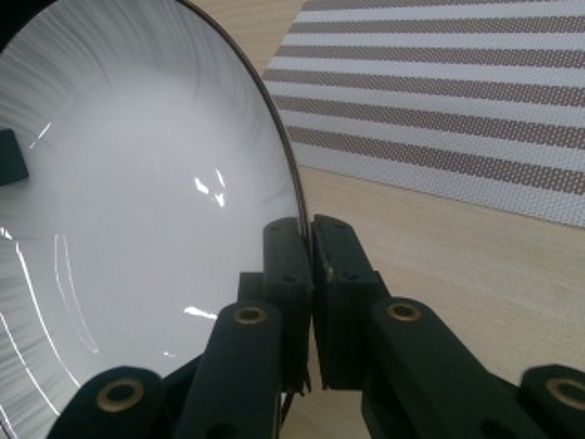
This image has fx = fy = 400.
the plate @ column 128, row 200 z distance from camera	172 millimeters
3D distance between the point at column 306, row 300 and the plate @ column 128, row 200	123 millimeters
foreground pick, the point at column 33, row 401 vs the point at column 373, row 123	the point at column 33, row 401
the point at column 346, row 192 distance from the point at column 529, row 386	170 millimeters
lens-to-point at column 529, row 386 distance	56 millimeters
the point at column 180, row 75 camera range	154 millimeters
